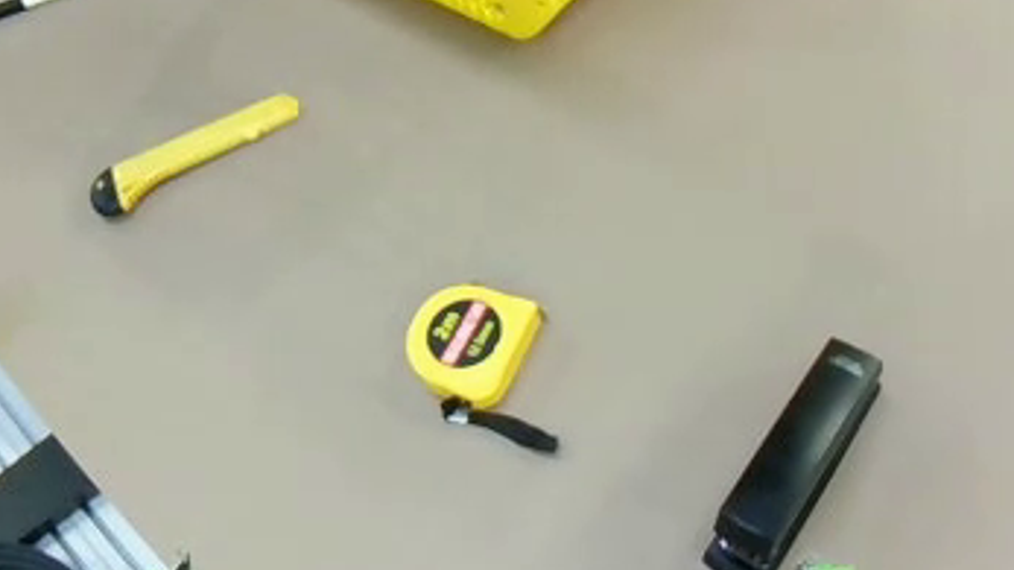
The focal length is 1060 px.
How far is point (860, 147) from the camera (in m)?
0.564
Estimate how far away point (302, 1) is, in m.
0.714
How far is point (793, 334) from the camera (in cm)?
51.7
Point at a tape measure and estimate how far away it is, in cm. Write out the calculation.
Pixel: (469, 337)
Opposite edges: (469, 288), (485, 427)
Apparent size = √((485 − 469)² + (427 − 288)²) = 140 px
True size ≈ 7.2 cm
Distance from the camera = focal length × true size / apparent size = 1060 × 7.2 / 140 = 54.5 cm
